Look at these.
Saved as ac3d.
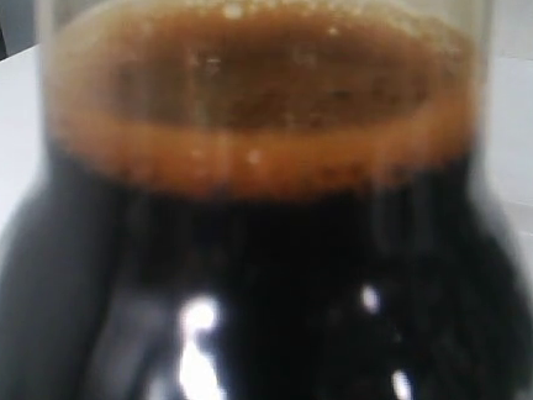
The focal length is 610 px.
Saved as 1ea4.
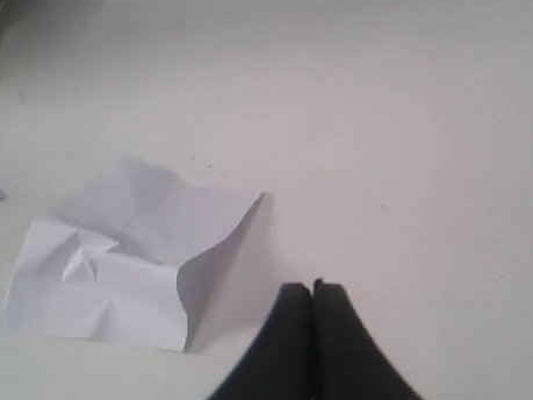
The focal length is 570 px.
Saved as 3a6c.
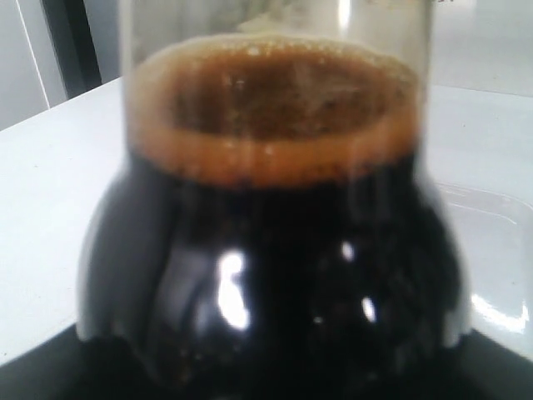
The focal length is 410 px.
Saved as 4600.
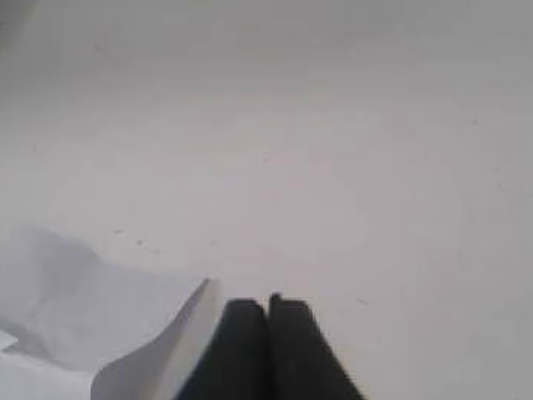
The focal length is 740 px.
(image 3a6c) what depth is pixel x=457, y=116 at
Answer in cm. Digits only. 47.1
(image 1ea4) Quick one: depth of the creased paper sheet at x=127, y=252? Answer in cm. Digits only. 30.8
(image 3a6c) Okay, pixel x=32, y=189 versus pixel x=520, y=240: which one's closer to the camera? pixel x=520, y=240
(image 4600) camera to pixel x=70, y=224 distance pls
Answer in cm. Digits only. 40.9
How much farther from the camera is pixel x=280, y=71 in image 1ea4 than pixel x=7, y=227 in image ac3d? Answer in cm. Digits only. 11.7
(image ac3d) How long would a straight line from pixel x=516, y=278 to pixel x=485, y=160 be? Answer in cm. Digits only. 11.2
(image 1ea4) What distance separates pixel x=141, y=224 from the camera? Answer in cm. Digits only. 34.6
